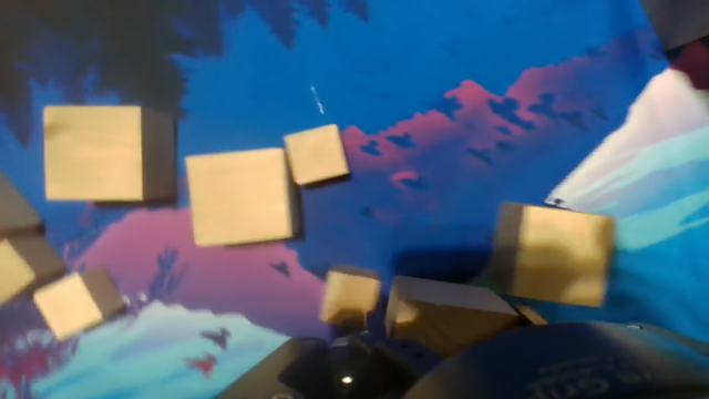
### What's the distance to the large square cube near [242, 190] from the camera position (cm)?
about 26.4cm

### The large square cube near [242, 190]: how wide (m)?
about 0.054m

